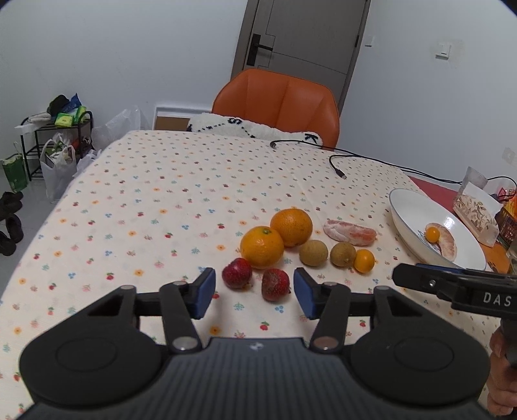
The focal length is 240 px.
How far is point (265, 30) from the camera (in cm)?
127.3
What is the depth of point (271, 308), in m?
0.184
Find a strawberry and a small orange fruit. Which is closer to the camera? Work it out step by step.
Strawberry: at (275, 288), depth ≈ 18.0 cm
Small orange fruit: at (261, 244), depth ≈ 20.1 cm
Comparison: 18.0 < 20.1
Closer to the camera: strawberry
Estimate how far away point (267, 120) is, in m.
0.892
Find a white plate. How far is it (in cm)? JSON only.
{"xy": [413, 210], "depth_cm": 36.4}
